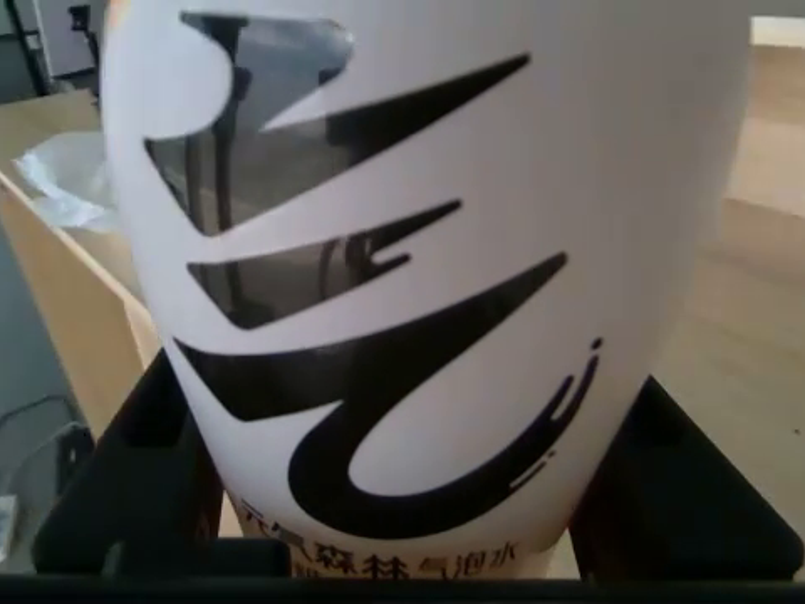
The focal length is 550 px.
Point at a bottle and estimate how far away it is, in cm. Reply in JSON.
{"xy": [430, 267], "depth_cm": 5.2}
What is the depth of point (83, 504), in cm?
7.0
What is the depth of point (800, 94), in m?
0.46
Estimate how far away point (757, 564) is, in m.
0.06
